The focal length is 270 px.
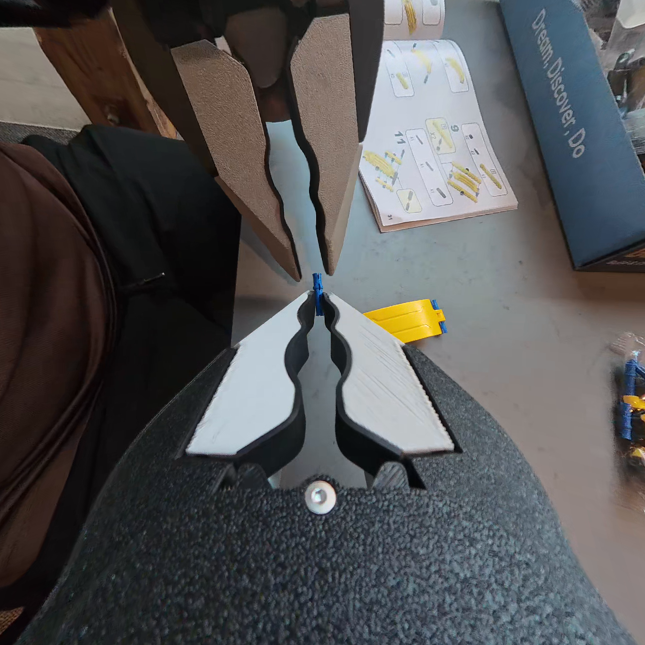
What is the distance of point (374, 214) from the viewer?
20.1cm

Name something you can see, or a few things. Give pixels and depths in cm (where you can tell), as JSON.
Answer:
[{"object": "grey table", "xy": [454, 350], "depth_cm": 18.4}, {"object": "dark blue box", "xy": [574, 139], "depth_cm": 21.6}, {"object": "open instruction booklet", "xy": [437, 156], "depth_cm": 22.3}, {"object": "small blue pin", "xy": [317, 297]}]

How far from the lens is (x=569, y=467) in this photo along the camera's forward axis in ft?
0.578

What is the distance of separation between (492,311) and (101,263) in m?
0.328

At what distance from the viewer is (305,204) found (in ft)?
0.635

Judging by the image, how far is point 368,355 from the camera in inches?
3.67

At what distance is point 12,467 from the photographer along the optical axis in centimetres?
17.0

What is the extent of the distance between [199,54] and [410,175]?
16.4 centimetres

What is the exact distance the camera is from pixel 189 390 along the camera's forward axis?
79 millimetres

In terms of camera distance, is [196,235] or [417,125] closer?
[417,125]

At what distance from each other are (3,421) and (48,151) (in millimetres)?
275

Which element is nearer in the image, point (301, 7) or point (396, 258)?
point (301, 7)

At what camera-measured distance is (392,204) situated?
0.661ft

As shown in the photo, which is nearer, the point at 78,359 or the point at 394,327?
the point at 394,327

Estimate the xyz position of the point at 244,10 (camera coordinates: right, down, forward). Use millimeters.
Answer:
(-29, -116, 102)

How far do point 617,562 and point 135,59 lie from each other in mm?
349

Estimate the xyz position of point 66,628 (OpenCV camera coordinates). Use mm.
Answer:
(-36, 43, 38)

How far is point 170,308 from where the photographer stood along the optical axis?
270 mm
